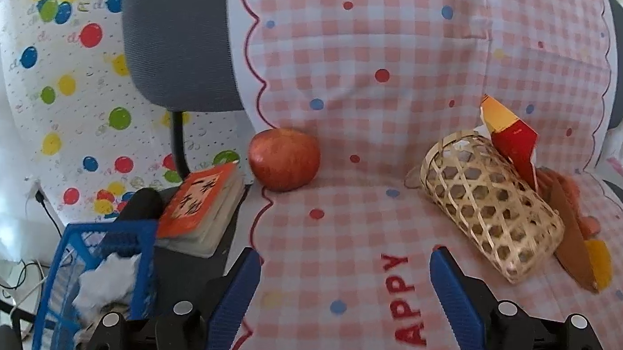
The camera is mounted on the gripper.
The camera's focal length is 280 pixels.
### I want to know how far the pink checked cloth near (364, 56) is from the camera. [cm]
25.4 cm

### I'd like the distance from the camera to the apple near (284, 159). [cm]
28.2 cm

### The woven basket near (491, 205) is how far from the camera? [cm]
19.2 cm

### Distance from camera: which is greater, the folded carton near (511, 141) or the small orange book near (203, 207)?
The small orange book

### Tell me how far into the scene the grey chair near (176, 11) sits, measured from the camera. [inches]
8.5 in

